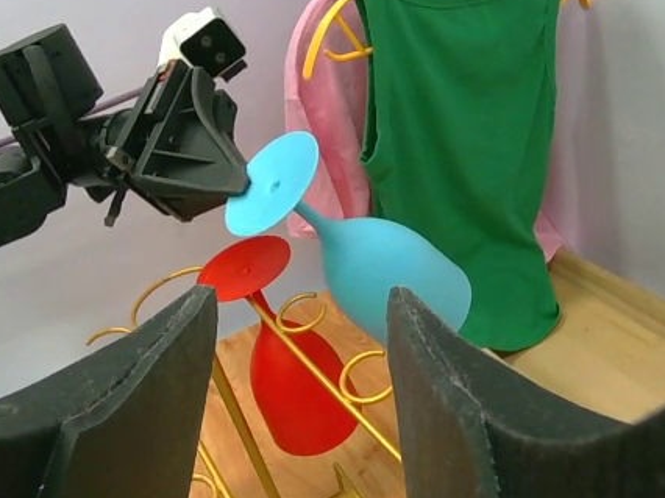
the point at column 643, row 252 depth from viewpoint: 82.8 cm.
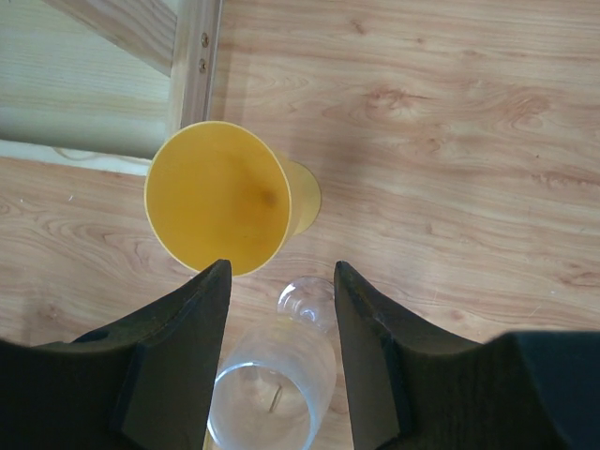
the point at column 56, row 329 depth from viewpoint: 41.1 cm.
